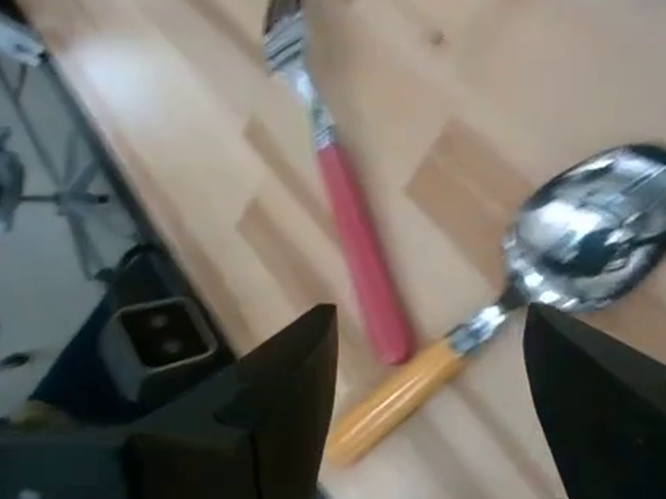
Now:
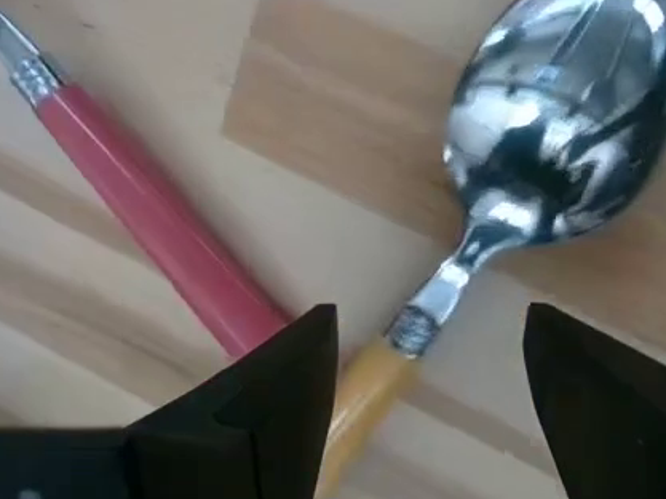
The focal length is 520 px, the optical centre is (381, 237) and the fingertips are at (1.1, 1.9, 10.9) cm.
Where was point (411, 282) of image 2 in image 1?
[471, 309]
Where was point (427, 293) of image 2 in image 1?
[478, 319]
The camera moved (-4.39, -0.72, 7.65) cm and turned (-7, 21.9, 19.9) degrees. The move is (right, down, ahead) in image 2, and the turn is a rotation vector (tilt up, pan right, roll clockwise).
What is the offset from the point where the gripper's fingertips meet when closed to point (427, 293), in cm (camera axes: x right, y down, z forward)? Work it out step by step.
Match in image 1: (478, 319)
Lens distortion: small
Corrected for the turn = (478, 319) rotated by (7, -21.9, -19.9) degrees = (292, 252)
Parallax in x = 292 − 427 = -135 px
Pixels from centre = 292 − 381 = -89 px
Depth = (focal length × move right − pixels from centre × move ahead) / parallax = (520 × (-4.39) − (-89) × 7.65) / (-135) = (-2282.8 − (-680.85)) / (-135) = -1601.95 / (-135) = 11.9 cm
Right of the camera = (x − centre x) × depth / focal length = (427 − 381) × 11.9 / 520 = 1.1 cm
Down from the camera = (y − centre y) × depth / focal length = (293 − 237) × 11.9 / 520 = 1.3 cm
From the fingertips = (right, down, depth) − fingertips = (1.1, 1.3, 11.9) − (1.1, 1.9, 10.9) = (0.0, -0.6, 1.0) cm
Between the fingers? maybe
